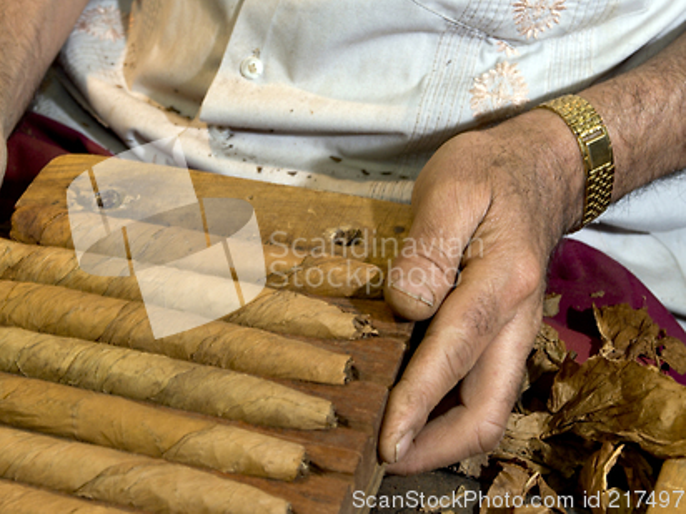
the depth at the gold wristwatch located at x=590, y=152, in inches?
14.0 inches.
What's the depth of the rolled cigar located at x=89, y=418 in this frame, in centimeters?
28.0 centimeters.
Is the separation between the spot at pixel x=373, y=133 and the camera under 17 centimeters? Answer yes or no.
No.
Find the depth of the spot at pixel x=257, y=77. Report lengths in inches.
15.7 inches.
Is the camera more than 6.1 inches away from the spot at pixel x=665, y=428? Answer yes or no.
Yes.
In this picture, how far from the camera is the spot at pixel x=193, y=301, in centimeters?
31.0 centimeters.
